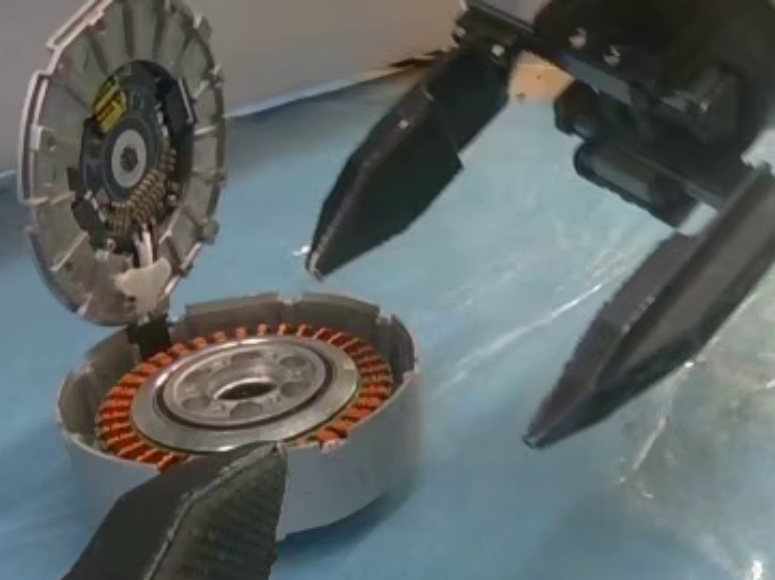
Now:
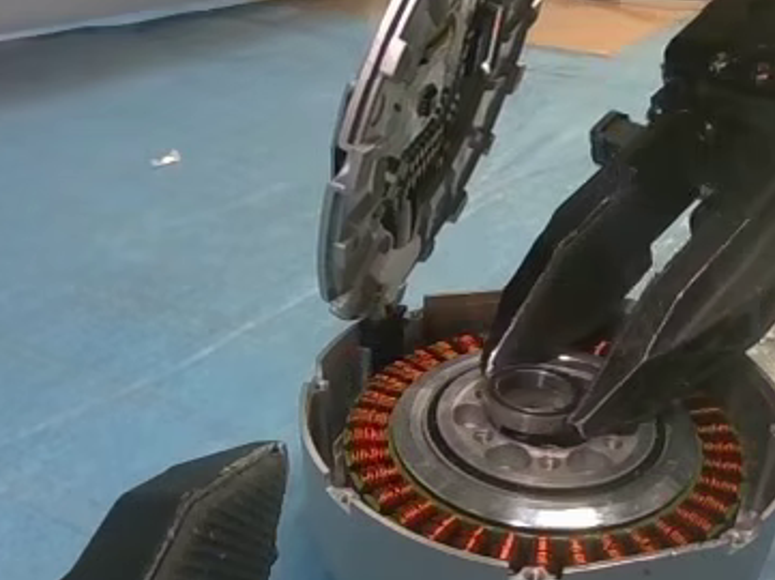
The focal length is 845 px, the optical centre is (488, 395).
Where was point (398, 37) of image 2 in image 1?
moved
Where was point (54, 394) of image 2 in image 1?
hidden
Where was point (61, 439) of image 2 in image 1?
hidden
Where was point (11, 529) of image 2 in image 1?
out of view
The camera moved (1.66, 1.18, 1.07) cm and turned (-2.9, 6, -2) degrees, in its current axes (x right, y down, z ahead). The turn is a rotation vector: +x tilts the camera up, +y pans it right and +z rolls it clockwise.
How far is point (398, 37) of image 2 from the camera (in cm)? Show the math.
Match in image 1: it moved, so can't triangulate
Depth ≈ 12.3 cm
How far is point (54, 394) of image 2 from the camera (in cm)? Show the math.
Match in image 1: hidden, so can't triangulate
Depth ≈ 21.2 cm
